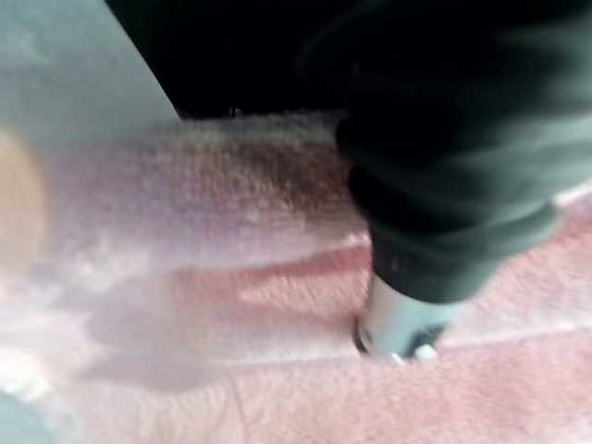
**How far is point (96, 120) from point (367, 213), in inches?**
It's about 4.5 inches.

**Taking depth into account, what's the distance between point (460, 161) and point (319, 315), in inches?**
Close to 3.6 inches.

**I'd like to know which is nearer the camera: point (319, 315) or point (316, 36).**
Point (316, 36) sits closer.

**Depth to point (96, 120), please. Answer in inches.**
I'd estimate 4.6 inches.

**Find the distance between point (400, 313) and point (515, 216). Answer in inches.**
Best guess: 1.8 inches.

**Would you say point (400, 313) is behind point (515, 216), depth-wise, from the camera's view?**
yep

